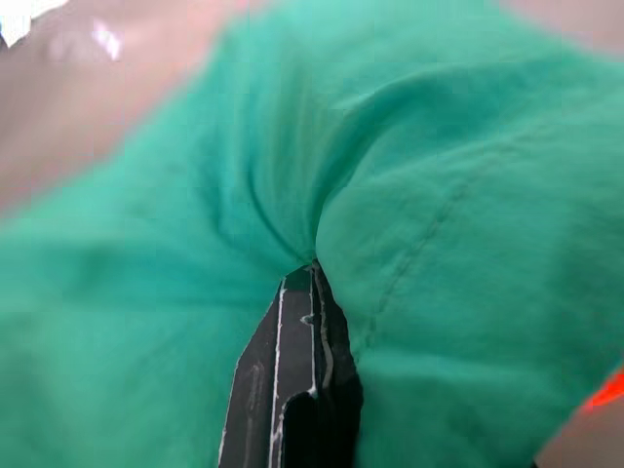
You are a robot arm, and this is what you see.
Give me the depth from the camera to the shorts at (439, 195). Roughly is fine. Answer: approx. 66 mm
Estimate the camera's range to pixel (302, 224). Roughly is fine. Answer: approx. 99 mm
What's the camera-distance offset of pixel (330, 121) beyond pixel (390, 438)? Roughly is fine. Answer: approx. 30 mm
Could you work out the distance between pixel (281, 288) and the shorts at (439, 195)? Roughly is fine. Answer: approx. 34 mm
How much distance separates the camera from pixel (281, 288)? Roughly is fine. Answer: approx. 75 mm
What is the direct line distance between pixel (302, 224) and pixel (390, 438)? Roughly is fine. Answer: approx. 54 mm
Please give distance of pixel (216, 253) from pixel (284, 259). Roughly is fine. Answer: approx. 22 mm
